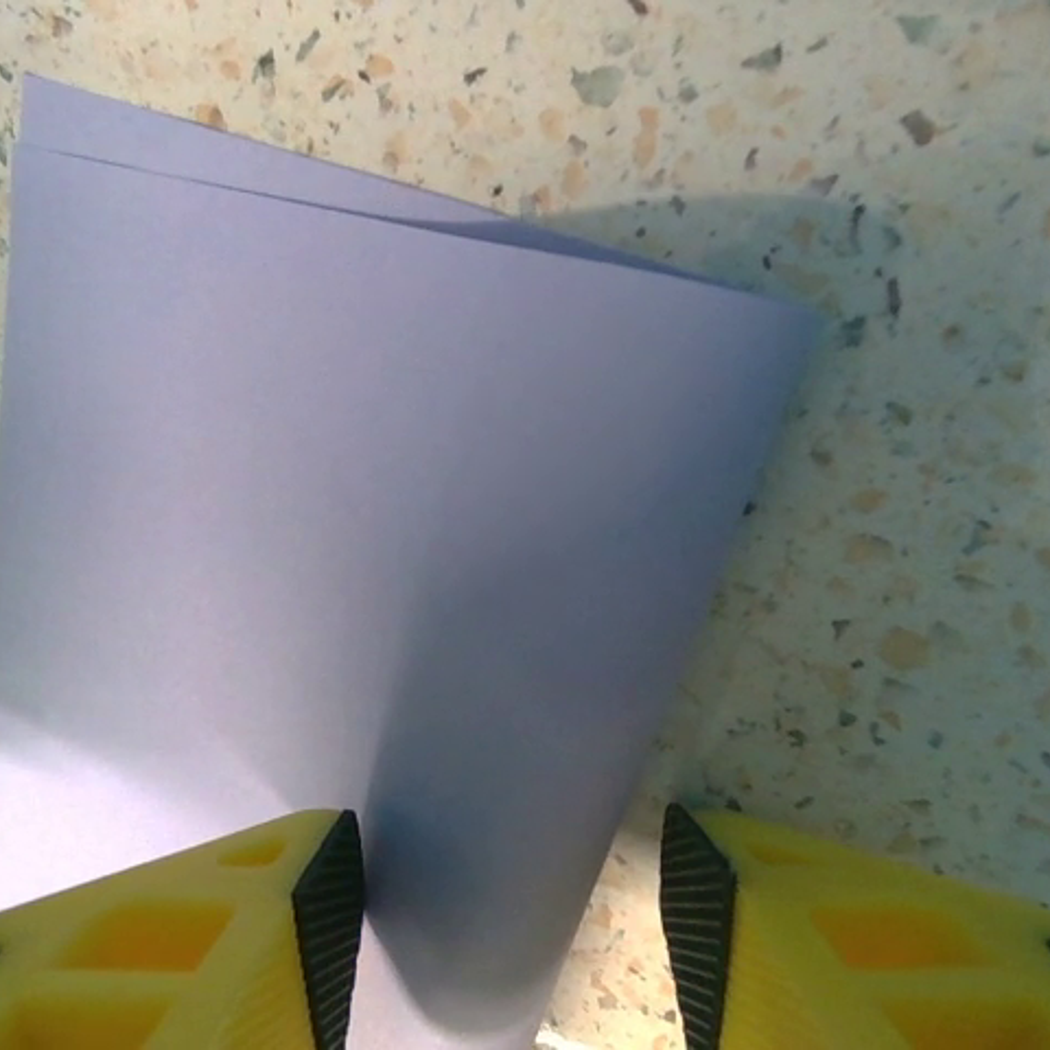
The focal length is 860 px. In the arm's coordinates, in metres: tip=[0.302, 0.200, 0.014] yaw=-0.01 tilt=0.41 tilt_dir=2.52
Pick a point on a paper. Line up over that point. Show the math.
Paper: at (377, 469)
Where the gripper would land: (528, 825)
Gap right in the picture ~ -0.016 m
Gap up in the picture ~ 0.041 m
Picture right, in the arm's axes = (cos(yaw), sin(yaw)) = (cos(-0.01), sin(-0.01)) = (1.000, -0.010)
Picture up, in the arm's axes = (-sin(yaw), cos(yaw)) = (0.010, 1.000)
Move = gap right * picture right + gap up * picture up = -0.016 * (1.000, -0.010) + 0.041 * (0.010, 1.000) = (-0.016, 0.041) m
New position = tip + move = (0.302, 0.200) + (-0.016, 0.041) = (0.286, 0.241) m
Length of the move = sqrt((-0.016)**2 + 0.041**2) = 0.044 m
Lined up before the move (within 0.02 m)? 0.044 >= 0.02, so no
